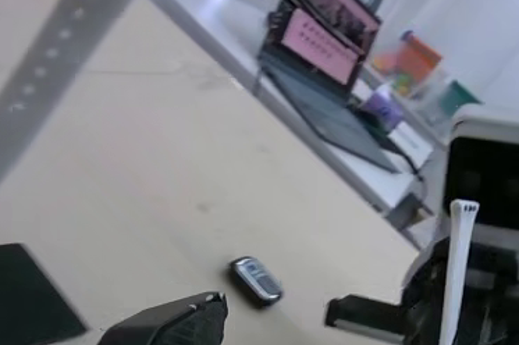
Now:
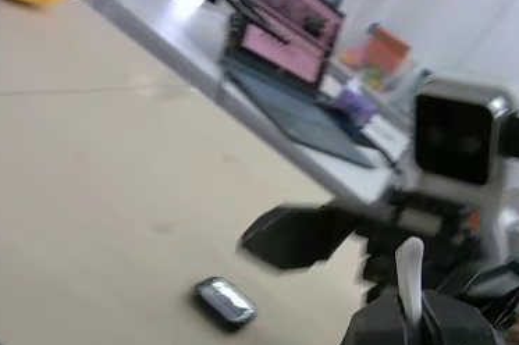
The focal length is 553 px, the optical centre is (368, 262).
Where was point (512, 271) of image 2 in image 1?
moved
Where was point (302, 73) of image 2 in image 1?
[336, 74]
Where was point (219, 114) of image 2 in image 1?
[256, 107]
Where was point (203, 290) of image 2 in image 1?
[238, 267]
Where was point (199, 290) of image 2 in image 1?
[234, 267]
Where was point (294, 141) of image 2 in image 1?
[323, 139]
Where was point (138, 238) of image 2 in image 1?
[181, 214]
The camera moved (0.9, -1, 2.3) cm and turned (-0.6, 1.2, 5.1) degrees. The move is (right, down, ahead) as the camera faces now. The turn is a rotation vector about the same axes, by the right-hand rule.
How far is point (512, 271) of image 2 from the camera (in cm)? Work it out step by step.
Match in image 1: it moved, so can't triangulate
Depth by eye ≈ 28.1 cm
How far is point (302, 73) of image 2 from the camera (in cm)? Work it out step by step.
Match in image 1: (336, 74)
Lens distortion: small
With the camera's turn undone = (336, 74) rotated by (0.6, -1.2, -5.1) degrees = (307, 71)
Disparity in x = 307 - 302 = 5 px, too small to triangulate
Depth by eye ≈ 118.5 cm
